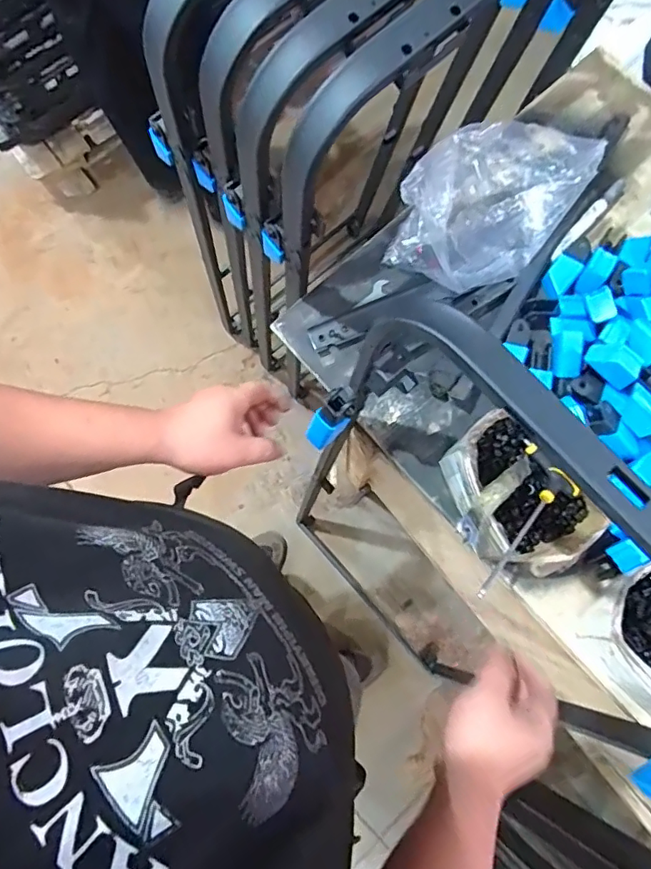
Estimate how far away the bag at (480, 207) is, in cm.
66.6
